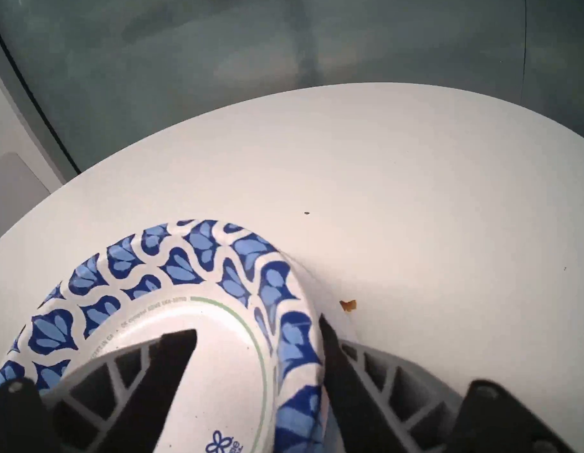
1. Could you estimate how far the surface at (x=10, y=3) is from the camera, in mm? Tell me briefly.
About 666 millimeters from the camera.
2. Could you estimate how far the surface at (x=40, y=290) is from the camera, in mm? Tell me briefly.
About 309 millimeters from the camera.
3. Could you estimate how far the surface at (x=53, y=165) is from the camera, in mm? Tell me briefly.
About 990 millimeters from the camera.
4. Could you estimate how far the surface at (x=479, y=52) is from the camera, in mm? Tell me briefly.
About 579 millimeters from the camera.
